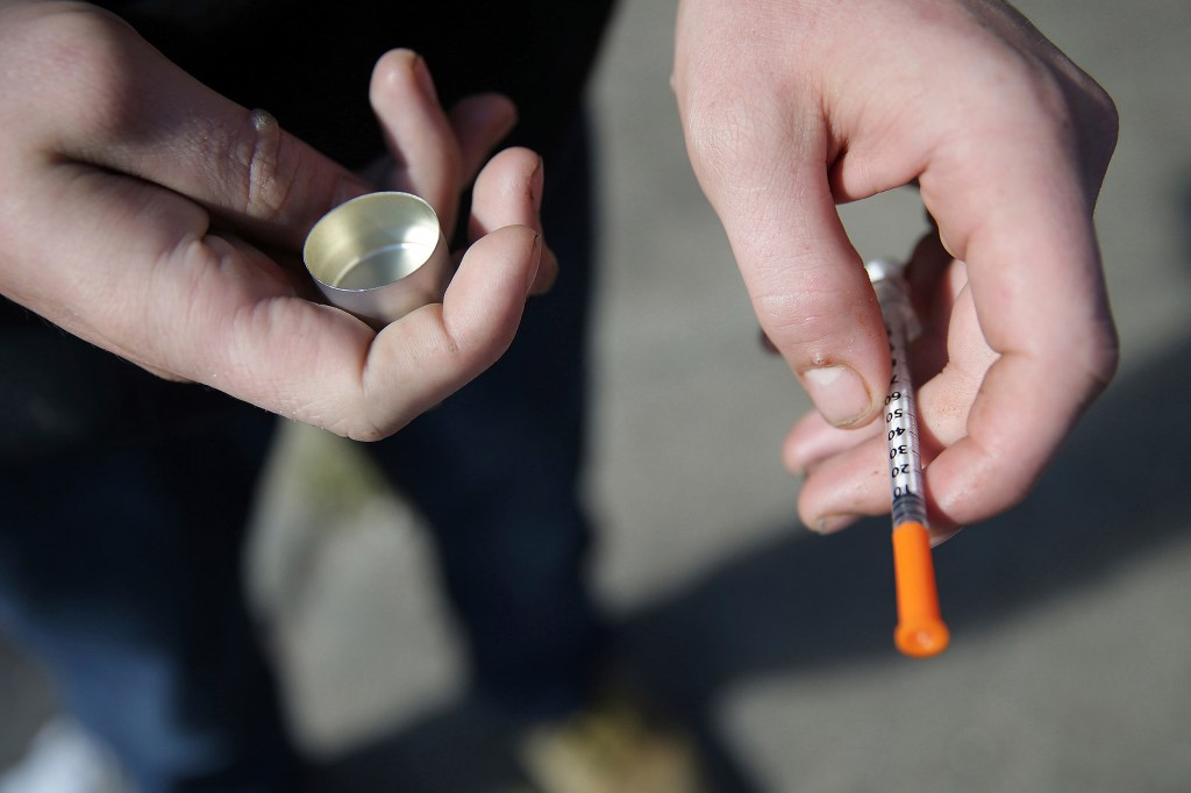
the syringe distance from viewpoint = 258 mm
